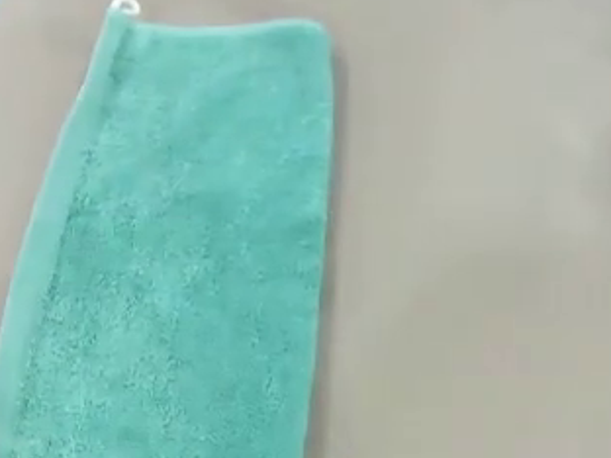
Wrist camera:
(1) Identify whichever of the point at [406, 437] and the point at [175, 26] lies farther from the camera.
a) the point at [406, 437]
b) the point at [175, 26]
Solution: b
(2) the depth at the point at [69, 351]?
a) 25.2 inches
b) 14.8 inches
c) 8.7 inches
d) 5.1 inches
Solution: b
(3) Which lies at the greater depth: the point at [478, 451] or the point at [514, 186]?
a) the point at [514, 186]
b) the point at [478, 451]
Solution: a
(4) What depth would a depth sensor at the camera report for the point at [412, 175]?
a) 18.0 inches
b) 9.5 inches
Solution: a
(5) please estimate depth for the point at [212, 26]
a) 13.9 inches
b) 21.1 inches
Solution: b
